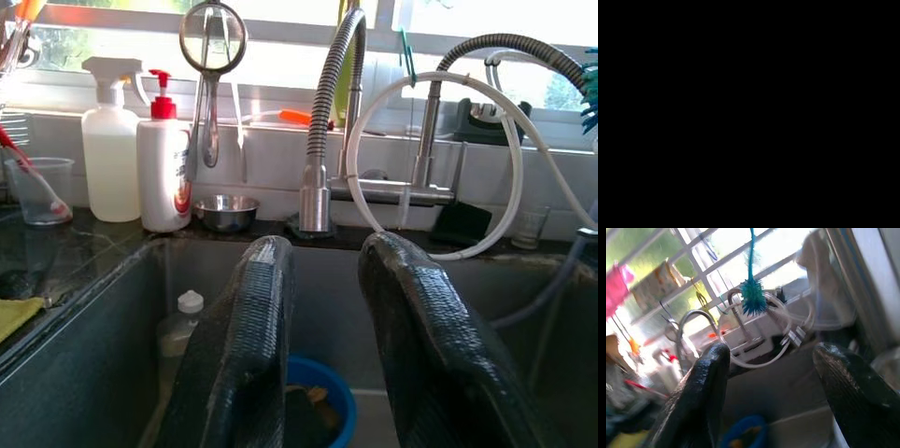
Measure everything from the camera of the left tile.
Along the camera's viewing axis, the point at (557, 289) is 473 mm out.
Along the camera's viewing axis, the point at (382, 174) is 504 mm out.
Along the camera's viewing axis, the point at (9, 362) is 231 mm out.
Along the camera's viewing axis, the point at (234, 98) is 479 mm out.
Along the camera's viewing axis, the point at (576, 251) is 464 mm out.
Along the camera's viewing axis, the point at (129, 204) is 462 mm out.
